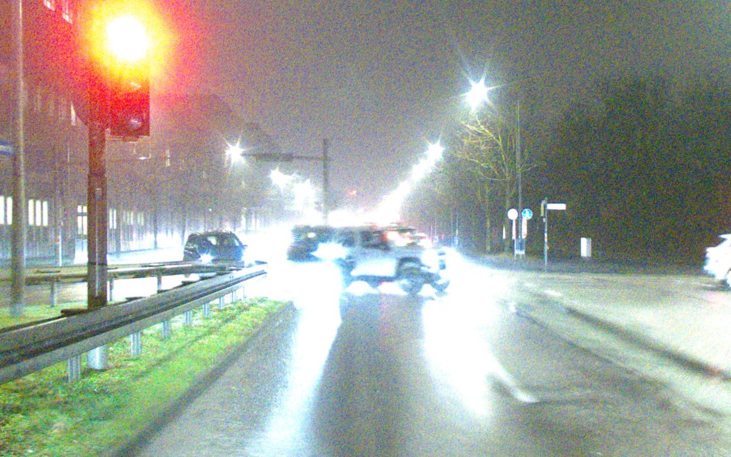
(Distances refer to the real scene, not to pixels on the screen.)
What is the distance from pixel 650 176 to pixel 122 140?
59.6 metres

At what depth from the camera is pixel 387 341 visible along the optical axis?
1273cm

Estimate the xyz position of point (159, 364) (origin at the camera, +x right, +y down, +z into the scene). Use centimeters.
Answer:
(-216, 136, 909)

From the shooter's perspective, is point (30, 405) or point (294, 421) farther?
point (294, 421)

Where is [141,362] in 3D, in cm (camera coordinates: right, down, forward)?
(-236, 135, 916)

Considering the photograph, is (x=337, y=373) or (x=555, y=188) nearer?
(x=337, y=373)

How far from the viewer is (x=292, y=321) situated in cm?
1546

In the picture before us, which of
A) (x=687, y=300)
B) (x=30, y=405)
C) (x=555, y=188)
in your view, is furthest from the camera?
(x=555, y=188)

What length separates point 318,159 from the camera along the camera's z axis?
4562 centimetres

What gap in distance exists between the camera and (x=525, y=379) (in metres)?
9.54

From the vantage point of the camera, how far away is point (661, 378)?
9522 mm

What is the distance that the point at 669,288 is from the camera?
23.6m

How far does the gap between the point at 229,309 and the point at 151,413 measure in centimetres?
819

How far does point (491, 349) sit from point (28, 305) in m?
7.06

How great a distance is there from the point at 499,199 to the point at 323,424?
46.4 m

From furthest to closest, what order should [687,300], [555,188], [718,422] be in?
[555,188]
[687,300]
[718,422]

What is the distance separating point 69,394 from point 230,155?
39133mm

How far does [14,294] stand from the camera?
1323 cm

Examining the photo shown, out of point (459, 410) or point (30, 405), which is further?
point (459, 410)

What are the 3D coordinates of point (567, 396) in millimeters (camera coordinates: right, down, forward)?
(2041, 1607, 8554)

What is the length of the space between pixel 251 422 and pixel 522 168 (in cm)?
4688

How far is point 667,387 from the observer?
8947mm

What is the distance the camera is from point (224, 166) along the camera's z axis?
45843 mm
